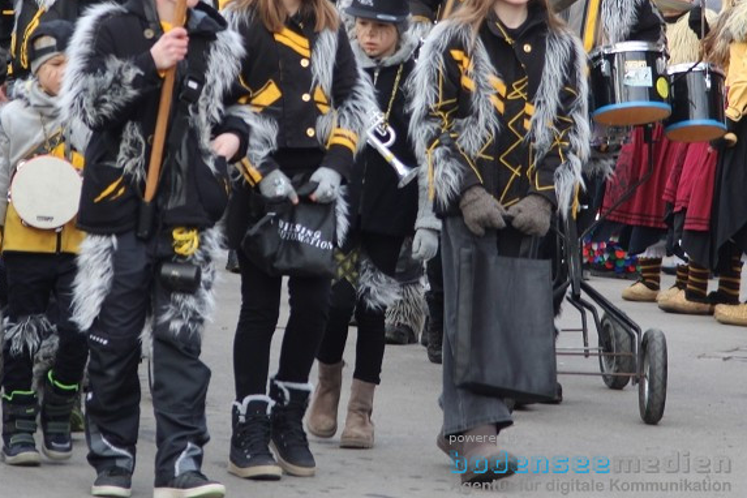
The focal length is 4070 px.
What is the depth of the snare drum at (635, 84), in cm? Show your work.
Endpoints: (629, 41), (629, 127)
Actual size ≈ 32.5 cm
Size in pixels = 127 − 41 = 86 px
Distance from the camera = focal length × actual size / size in pixels = 4070 × 32.5 / 86 = 1538.1 cm
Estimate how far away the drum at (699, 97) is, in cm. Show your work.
Endpoints: (697, 62), (696, 142)
Actual size ≈ 32.6 cm
Size in pixels = √((697 − 696)² + (142 − 62)²) = 80 px
Distance from the camera = focal length × actual size / size in pixels = 4070 × 32.6 / 80 = 1658.5 cm
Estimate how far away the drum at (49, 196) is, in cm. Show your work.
Endpoints: (45, 154), (45, 230)
Actual size ≈ 25.4 cm
Size in pixels = 230 − 154 = 76 px
Distance from the camera = focal length × actual size / size in pixels = 4070 × 25.4 / 76 = 1360.2 cm
